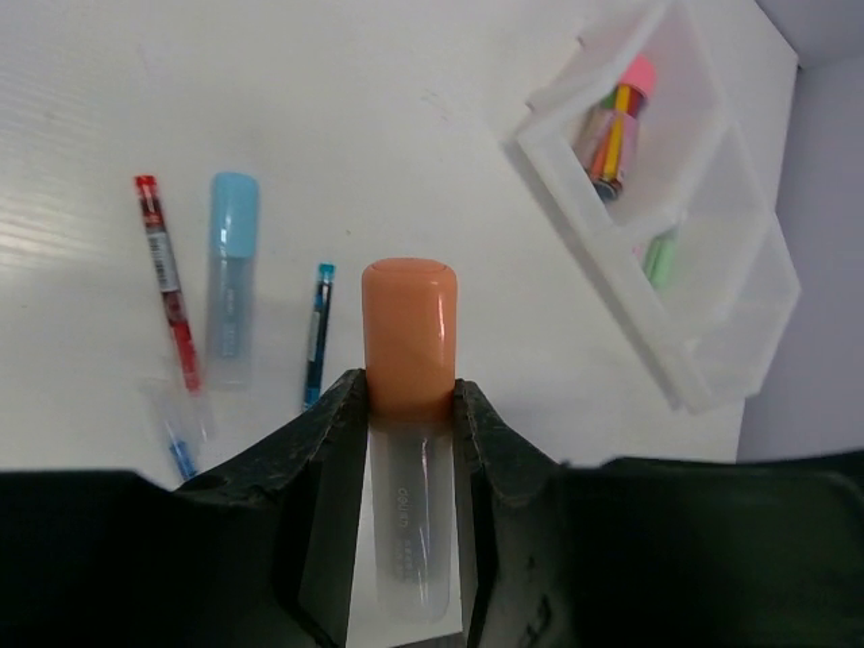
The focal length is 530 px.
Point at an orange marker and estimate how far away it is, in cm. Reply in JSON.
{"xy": [408, 331], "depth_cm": 13.0}
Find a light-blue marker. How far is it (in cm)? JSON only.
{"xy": [232, 277], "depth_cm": 28.5}
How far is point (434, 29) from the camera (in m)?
0.360
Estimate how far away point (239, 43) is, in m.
0.286
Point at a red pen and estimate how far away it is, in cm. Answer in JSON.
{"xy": [166, 277], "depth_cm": 26.7}
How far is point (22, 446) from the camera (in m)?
0.243
